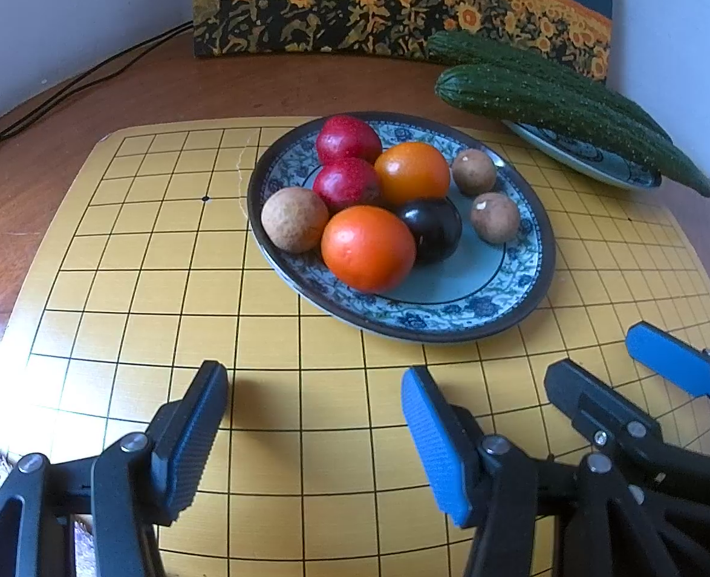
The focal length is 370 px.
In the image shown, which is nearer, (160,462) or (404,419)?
(160,462)

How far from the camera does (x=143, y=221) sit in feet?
0.52

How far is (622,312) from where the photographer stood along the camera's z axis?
165mm

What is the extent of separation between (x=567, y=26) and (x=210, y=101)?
0.41 m

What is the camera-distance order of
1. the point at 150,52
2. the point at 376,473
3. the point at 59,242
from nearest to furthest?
the point at 376,473
the point at 59,242
the point at 150,52

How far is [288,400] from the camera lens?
0.403 ft

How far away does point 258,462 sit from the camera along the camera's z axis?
109 mm

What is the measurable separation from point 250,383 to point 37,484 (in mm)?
82

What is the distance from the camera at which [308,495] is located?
0.345 feet

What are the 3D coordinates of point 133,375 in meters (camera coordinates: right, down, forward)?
(-0.082, 0.034, 0.117)

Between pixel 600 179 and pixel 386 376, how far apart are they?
19.8 cm

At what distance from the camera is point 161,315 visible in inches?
5.24

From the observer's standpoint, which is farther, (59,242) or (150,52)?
(150,52)

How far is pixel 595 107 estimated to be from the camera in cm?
18.8

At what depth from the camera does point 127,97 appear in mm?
239

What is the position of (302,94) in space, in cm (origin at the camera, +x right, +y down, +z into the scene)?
(-3.7, -14.6, 25.0)

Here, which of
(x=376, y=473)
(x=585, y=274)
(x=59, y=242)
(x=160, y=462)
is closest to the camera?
(x=160, y=462)

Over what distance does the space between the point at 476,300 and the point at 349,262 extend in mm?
59

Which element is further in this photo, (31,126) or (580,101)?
(31,126)

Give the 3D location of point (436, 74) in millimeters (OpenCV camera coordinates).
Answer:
(84, -203, 307)

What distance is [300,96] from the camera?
249 millimetres

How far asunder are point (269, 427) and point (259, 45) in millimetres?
331

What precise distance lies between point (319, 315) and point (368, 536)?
0.276ft
